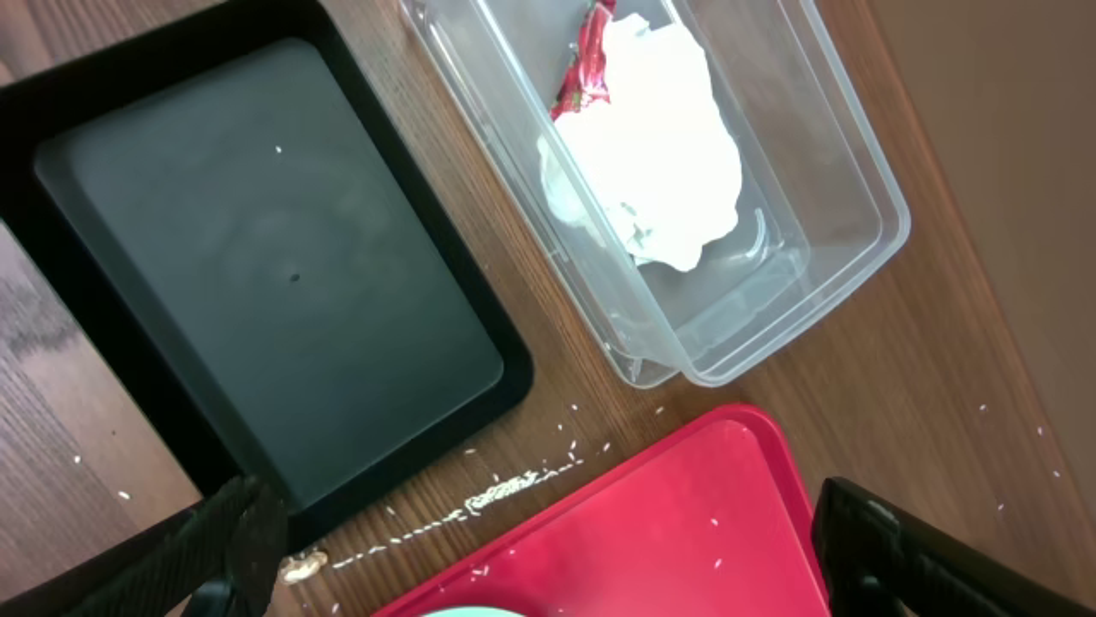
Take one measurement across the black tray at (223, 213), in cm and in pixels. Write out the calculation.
Real span ≈ 27.7 cm
Edge pixels: (122, 45), (387, 489)
Span in pixels = sqrt((387 - 122)^2 + (489 - 45)^2) = 517 px
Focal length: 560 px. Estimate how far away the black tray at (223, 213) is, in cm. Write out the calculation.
Distance = focal length * real span / span in pixels = 560 * 27.7 / 517 = 30.0 cm
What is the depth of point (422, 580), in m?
0.35
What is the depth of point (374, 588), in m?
0.34
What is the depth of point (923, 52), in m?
0.48
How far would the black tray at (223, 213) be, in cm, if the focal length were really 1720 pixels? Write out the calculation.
Distance = focal length * real span / span in pixels = 1720 * 27.7 / 517 = 92.2 cm
